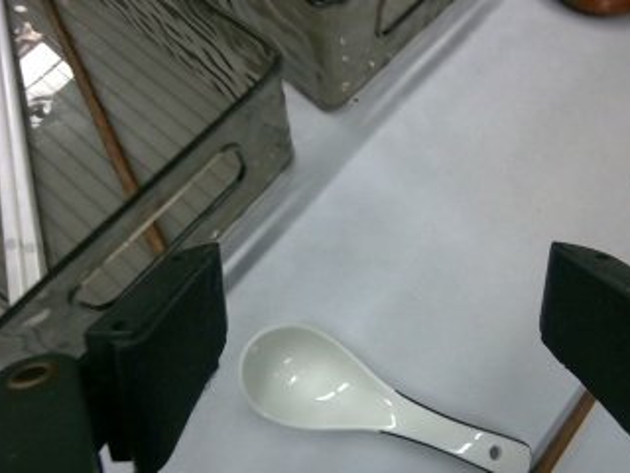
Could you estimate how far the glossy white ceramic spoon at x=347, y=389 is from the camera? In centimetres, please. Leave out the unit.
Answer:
19.2
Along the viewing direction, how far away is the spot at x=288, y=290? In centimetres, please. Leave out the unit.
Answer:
21.4
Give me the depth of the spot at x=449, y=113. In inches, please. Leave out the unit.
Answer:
9.4
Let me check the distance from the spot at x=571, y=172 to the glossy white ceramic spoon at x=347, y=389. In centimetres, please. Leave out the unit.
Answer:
16.7
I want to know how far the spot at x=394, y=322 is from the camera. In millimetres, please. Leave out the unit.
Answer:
207
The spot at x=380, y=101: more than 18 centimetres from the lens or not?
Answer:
yep
